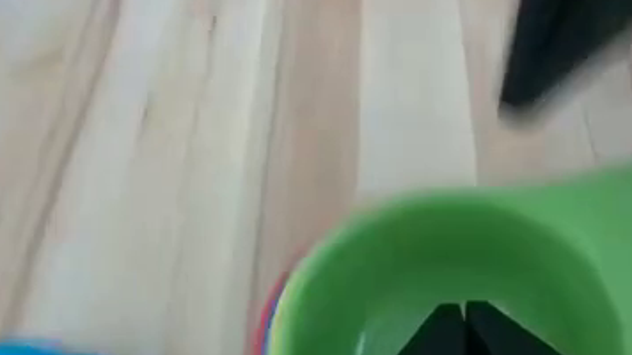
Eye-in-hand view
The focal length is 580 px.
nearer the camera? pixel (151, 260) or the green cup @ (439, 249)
green cup @ (439, 249)
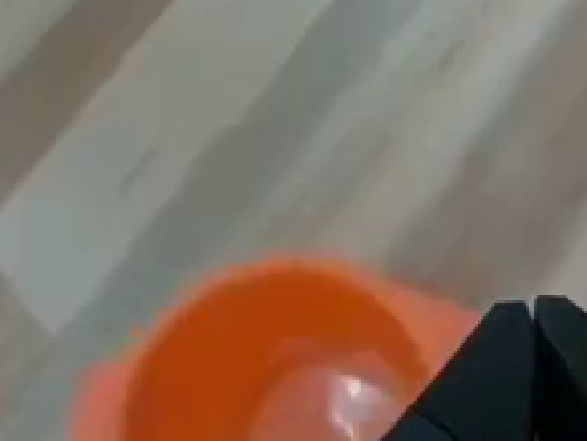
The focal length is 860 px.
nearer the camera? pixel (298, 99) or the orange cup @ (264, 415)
orange cup @ (264, 415)
